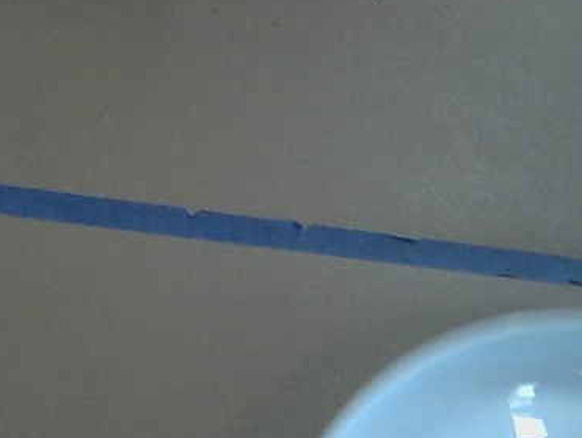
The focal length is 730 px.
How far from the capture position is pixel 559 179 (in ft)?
0.822

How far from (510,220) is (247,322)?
0.094 m

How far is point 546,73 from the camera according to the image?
0.274 meters

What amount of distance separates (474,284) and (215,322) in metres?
0.080

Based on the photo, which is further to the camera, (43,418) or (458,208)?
(458,208)

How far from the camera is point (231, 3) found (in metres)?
0.254

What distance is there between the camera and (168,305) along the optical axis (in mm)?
193

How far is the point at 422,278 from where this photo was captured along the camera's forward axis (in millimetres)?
218

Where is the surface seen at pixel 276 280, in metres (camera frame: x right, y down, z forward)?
(-0.004, 0.017, 0.206)

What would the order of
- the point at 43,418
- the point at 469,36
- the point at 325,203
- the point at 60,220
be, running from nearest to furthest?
the point at 43,418 < the point at 60,220 < the point at 325,203 < the point at 469,36

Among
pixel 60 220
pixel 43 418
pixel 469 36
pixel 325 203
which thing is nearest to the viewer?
pixel 43 418

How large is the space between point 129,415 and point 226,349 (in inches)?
1.22

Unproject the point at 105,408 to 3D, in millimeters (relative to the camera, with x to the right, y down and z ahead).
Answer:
(-46, 47, 176)

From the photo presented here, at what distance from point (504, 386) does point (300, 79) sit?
11.6cm

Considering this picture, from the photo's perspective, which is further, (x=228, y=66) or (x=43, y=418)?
(x=228, y=66)

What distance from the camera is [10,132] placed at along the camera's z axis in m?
0.207

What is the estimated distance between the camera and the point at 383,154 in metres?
0.237

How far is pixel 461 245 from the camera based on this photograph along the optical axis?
22.8 centimetres

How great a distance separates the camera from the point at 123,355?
0.184 metres

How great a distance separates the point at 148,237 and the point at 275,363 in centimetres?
5.0

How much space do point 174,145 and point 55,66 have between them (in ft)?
0.147

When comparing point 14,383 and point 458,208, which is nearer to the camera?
point 14,383

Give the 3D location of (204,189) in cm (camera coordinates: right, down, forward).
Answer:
(-2.5, -0.9, 21.4)
